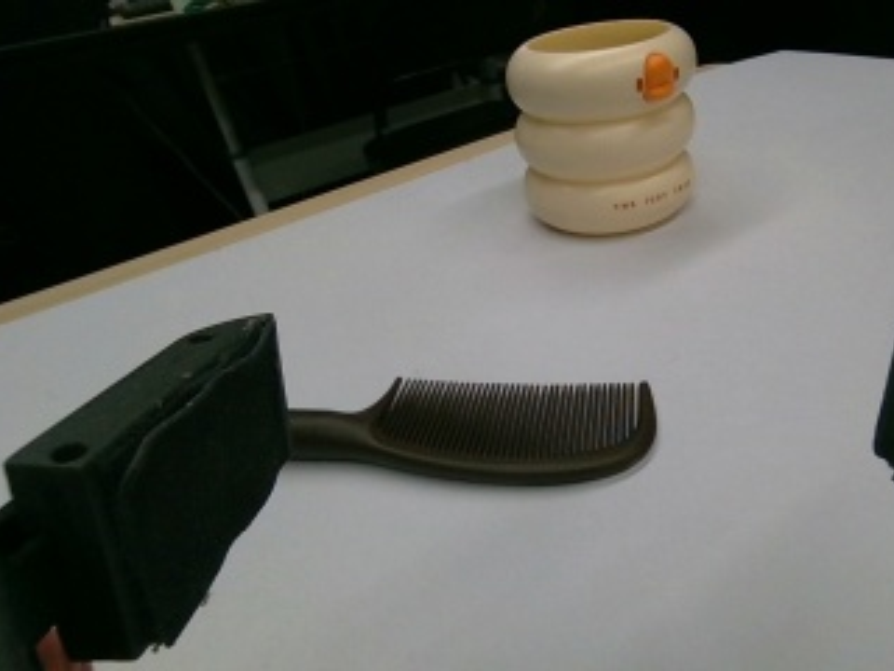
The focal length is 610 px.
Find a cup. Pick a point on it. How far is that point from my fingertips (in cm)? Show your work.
Where the fingertips would meet: at (593, 346), depth ≈ 11.2 cm
Cup: at (604, 121), depth ≈ 31.0 cm
Forward = object depth - fingertip depth = 31.0 - 11.2 = 19.8 cm
Right of the fingertips ≈ 2.3 cm
Down from the fingertips ≈ -11.2 cm
Distance = √(forward² + right² + down²) = √(19.8² + 2.3² + (-11.2)²) = 22.9 cm
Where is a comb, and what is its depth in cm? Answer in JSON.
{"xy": [507, 426], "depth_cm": 22.7}
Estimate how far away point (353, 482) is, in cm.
21.9
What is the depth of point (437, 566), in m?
0.186
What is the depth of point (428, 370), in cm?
26.8
